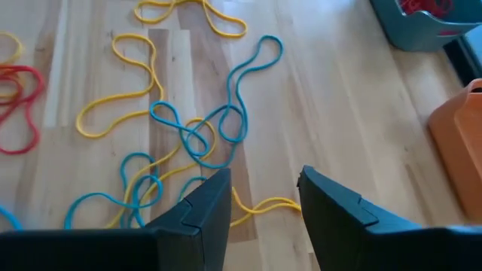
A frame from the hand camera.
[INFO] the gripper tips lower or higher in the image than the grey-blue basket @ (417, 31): lower
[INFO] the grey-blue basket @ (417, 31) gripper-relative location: right by 20.1cm, up by 7.1cm and forward by 22.9cm
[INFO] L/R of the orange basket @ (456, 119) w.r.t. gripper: right
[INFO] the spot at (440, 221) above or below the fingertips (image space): below
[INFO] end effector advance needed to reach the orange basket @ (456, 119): 14.9cm
